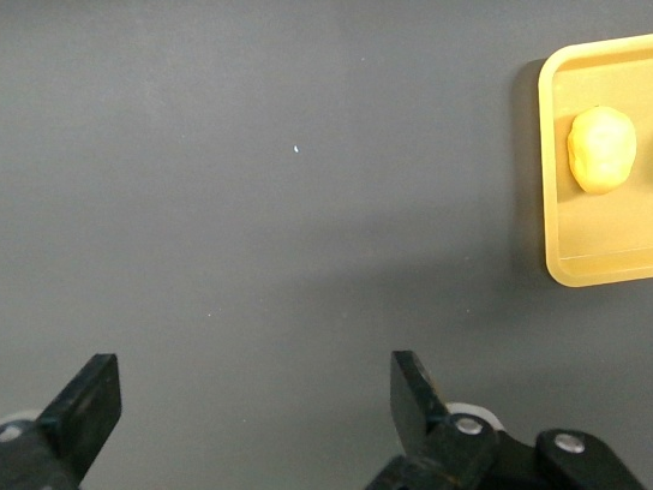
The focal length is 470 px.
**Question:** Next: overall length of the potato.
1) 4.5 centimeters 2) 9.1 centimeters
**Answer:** 2

